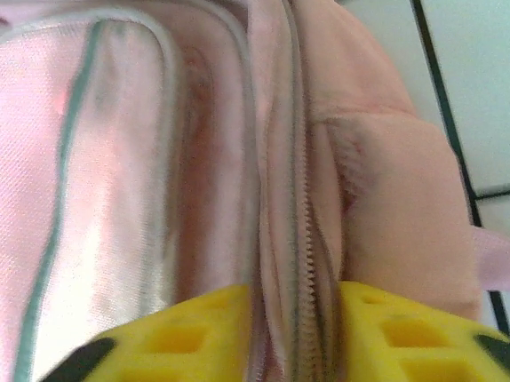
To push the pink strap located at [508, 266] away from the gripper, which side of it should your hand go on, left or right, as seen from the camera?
left
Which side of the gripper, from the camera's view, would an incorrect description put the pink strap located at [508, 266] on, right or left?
left
